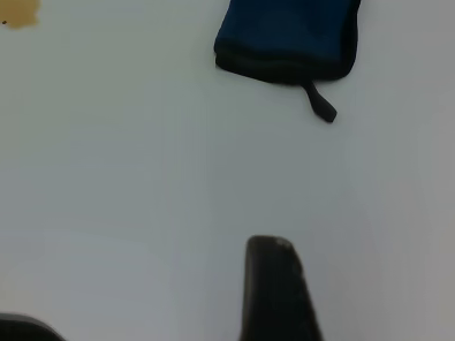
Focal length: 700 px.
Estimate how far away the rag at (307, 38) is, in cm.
53.4
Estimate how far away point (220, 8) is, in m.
0.585
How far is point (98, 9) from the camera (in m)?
0.592
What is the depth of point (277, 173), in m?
0.500
